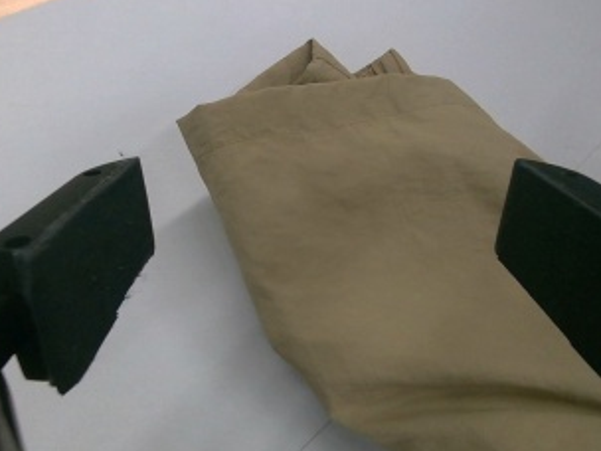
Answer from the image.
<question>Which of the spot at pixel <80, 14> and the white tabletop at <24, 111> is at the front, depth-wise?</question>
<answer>white tabletop at <24, 111></answer>
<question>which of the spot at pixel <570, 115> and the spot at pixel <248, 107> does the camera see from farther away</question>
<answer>spot at pixel <570, 115></answer>
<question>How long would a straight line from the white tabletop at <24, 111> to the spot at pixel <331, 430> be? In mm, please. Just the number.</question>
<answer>230</answer>
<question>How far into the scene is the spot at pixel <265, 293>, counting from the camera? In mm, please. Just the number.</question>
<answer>166</answer>
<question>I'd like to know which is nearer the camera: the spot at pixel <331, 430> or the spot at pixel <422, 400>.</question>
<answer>spot at pixel <422, 400></answer>
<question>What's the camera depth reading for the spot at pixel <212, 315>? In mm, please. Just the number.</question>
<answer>201</answer>
